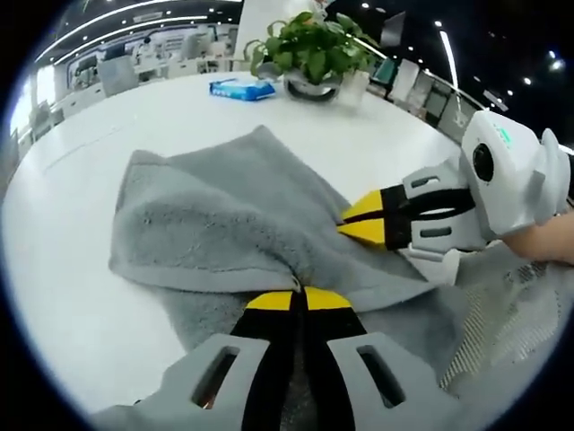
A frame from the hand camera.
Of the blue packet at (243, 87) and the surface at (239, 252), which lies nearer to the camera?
Between the blue packet at (243, 87) and the surface at (239, 252), the lens is nearest to the surface at (239, 252).
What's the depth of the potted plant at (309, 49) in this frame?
The potted plant at (309, 49) lies at roughly 36.1 cm from the camera.
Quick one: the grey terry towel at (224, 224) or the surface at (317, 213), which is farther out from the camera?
Of the surface at (317, 213) and the grey terry towel at (224, 224), the camera is farther from the surface at (317, 213).
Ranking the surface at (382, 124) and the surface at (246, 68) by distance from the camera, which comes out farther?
Comparing how far the surface at (382, 124) and the surface at (246, 68) are from the camera, the farther is the surface at (246, 68).
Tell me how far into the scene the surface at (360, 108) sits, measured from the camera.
The surface at (360, 108) appears at a camera distance of 62.8 cm.
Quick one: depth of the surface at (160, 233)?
The surface at (160, 233) lies at roughly 10.6 cm from the camera.
